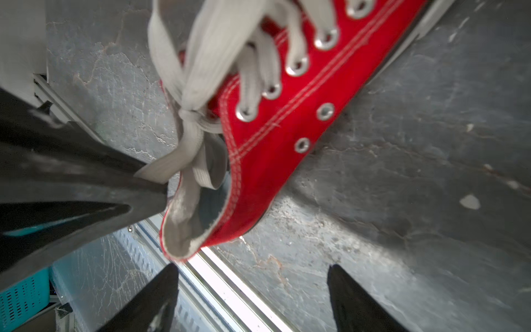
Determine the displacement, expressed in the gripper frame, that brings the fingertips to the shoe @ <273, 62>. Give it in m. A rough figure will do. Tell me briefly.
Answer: Head 0.01 m right, 0.09 m up and 0.02 m forward.
